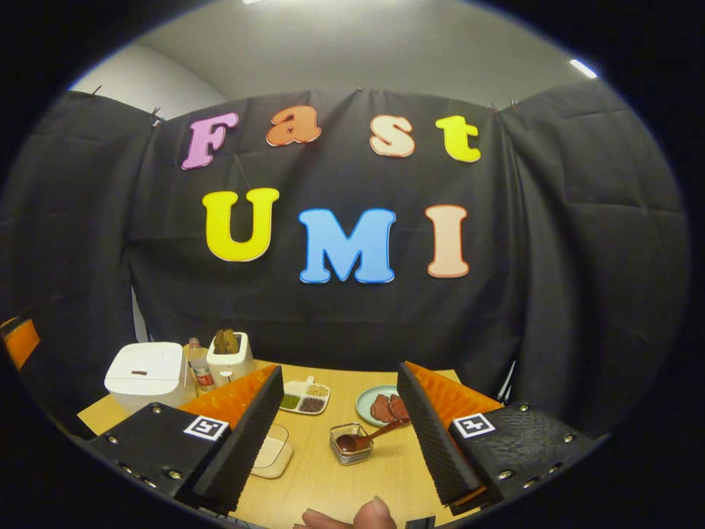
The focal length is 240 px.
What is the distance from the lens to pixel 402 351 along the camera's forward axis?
844 millimetres

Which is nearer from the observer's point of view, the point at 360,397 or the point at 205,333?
the point at 360,397

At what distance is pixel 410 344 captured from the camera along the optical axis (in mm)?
840

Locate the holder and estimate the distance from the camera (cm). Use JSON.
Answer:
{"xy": [229, 361], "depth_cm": 55.6}

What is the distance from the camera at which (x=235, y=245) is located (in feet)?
2.663

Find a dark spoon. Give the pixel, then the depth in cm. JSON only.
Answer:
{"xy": [351, 444], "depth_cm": 36.1}

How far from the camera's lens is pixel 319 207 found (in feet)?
2.668

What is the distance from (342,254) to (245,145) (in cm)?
65.8

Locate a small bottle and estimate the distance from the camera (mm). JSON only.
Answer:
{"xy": [202, 372], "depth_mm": 541}

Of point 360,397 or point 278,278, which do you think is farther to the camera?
point 278,278

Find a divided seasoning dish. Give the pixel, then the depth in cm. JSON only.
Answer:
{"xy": [305, 397], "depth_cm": 59.8}

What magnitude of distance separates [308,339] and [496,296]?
765 millimetres

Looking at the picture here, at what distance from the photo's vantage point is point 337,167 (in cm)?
80.3

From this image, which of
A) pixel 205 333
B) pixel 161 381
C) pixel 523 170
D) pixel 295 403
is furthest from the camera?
pixel 205 333

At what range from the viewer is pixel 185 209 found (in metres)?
0.787

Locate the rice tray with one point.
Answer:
[273,452]

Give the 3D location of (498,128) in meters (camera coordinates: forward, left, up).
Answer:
(0.800, -0.728, 0.754)

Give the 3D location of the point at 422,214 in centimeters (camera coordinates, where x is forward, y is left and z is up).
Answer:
(81.4, -25.6, 20.4)

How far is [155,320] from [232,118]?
3.732 ft

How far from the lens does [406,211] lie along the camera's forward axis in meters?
0.813

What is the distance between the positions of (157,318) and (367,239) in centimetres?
105.0

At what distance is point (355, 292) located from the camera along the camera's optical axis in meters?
0.835

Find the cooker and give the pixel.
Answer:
(145, 373)
